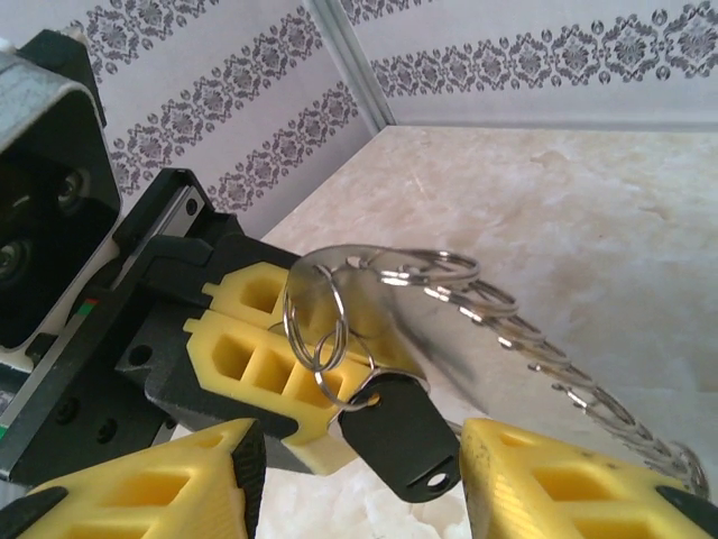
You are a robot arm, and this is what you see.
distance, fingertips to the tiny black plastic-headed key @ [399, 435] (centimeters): 1.8
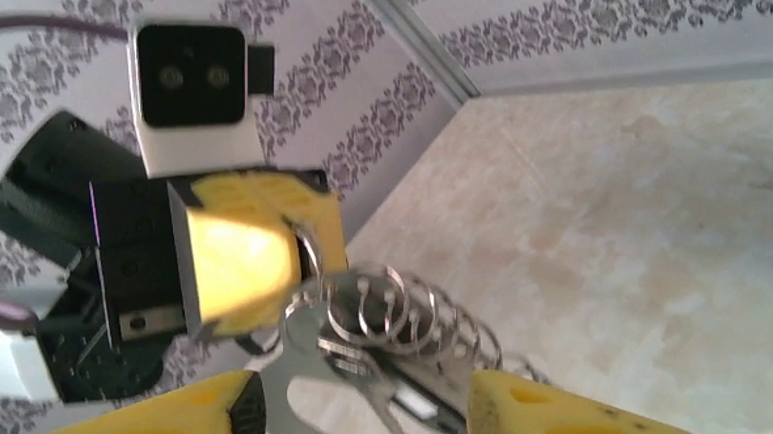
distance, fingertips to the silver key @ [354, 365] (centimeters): 4.7
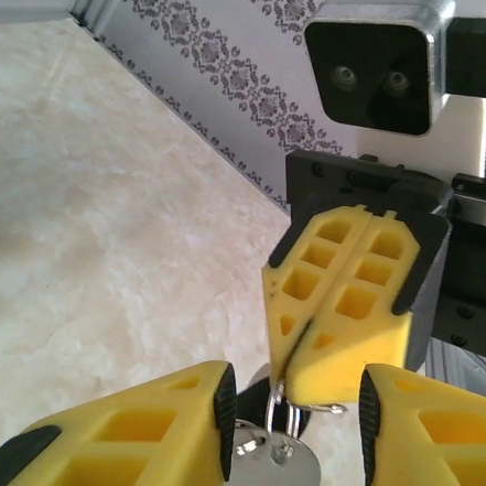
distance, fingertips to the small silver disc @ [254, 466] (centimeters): 4.7
